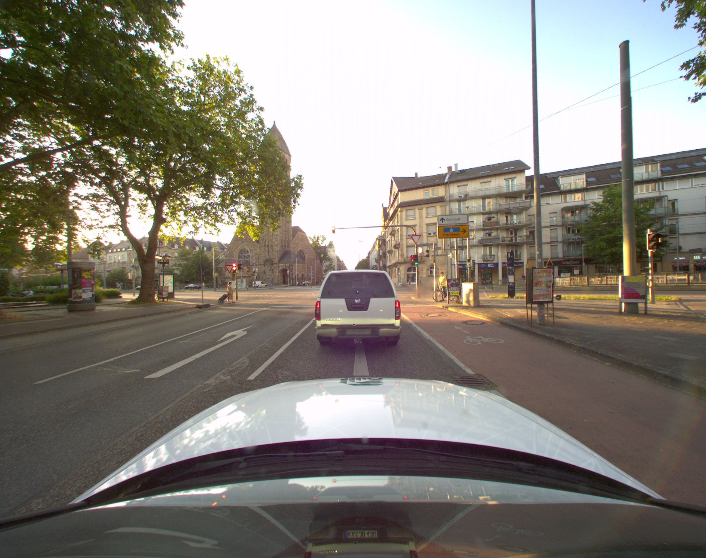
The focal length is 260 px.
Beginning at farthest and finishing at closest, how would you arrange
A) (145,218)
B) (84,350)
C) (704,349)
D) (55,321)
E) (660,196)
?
(660,196) > (145,218) > (55,321) > (84,350) > (704,349)

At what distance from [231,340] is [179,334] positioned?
267 centimetres

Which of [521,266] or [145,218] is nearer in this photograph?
[145,218]

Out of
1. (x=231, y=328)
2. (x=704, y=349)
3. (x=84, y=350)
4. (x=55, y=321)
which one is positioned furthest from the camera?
(x=55, y=321)

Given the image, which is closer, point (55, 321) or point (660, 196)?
point (55, 321)

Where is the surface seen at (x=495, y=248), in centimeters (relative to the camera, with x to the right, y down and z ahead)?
(2357, -499, 4540)

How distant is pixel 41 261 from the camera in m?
39.1

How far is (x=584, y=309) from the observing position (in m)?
9.68

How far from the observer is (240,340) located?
6.90 metres

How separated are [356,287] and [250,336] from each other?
11.3 ft

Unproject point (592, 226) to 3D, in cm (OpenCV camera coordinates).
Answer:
(3341, -715, 3762)

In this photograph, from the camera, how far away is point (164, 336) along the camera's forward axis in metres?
7.89

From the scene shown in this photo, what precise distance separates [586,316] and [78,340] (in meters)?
15.9

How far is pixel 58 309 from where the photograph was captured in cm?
1660

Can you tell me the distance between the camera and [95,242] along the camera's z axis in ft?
75.0

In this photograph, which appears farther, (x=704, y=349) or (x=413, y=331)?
(x=413, y=331)

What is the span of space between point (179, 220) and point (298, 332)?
2223 cm

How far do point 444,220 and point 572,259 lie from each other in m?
43.6

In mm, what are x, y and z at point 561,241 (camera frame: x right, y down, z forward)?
(34306, -5984, 44491)

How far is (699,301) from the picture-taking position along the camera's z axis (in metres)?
12.8

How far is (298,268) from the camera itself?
254 feet

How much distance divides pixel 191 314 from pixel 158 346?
8475 mm

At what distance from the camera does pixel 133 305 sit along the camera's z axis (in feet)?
60.6
